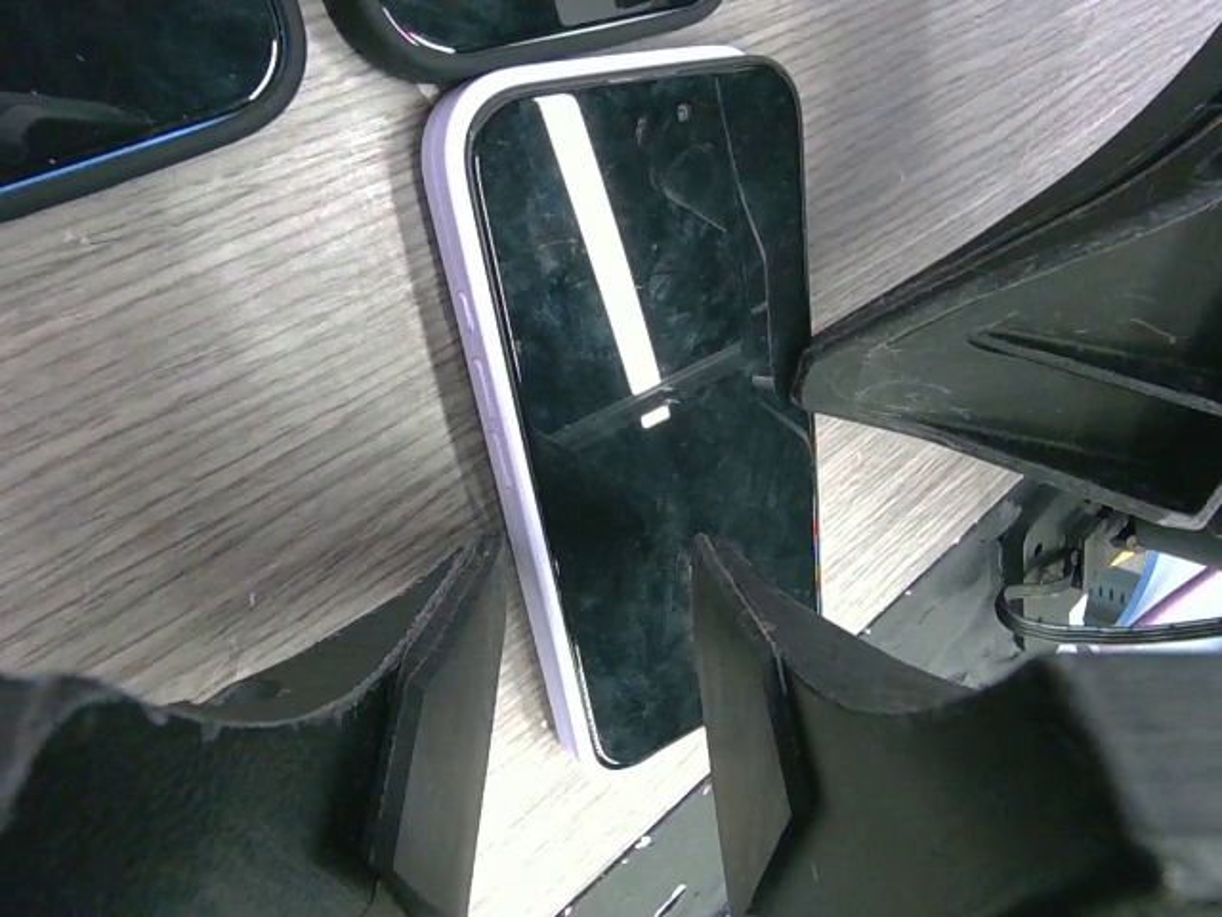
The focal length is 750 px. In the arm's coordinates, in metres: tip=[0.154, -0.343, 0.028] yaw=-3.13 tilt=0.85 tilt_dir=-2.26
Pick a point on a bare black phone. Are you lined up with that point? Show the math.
Bare black phone: pixel (422, 39)
Spot straight below the gripper: (582, 547)
Offset right in the image ≈ -0.030 m
Offset up in the image ≈ 0.087 m
Image right, in the arm's axes = (cos(yaw), sin(yaw)) = (cos(-3.13), sin(-3.13)) = (-1.000, -0.012)
Image up, in the arm's axes = (-sin(yaw), cos(yaw)) = (0.012, -1.000)
Move = offset right × image right + offset up × image up = -0.030 × (-1.000, -0.012) + 0.087 × (0.012, -1.000) = (0.031, -0.087) m
Goal = tip + move = (0.154, -0.343) + (0.031, -0.087) = (0.185, -0.430) m
Length of the move = √(0.031² + (-0.087)²) = 0.092 m
Lined up (within 0.02 m)? 0.092 ≥ 0.02, so no
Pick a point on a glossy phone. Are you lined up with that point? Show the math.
Glossy phone: pixel (617, 205)
Spot straight below the gripper: (582, 547)
Offset right in the image ≈ 0.006 m
Offset up in the image ≈ 0.066 m
Image right, in the arm's axes = (cos(yaw), sin(yaw)) = (cos(-3.13), sin(-3.13)) = (-1.000, -0.012)
Image up, in the arm's axes = (-sin(yaw), cos(yaw)) = (0.012, -1.000)
Move = offset right × image right + offset up × image up = 0.006 × (-1.000, -0.012) + 0.066 × (0.012, -1.000) = (-0.005, -0.066) m
Goal = tip + move = (0.154, -0.343) + (-0.005, -0.066) = (0.149, -0.409) m
Length of the move = √((-0.005)² + (-0.066)²) = 0.066 m
Lined up (within 0.02 m)? 0.066 ≥ 0.02, so no
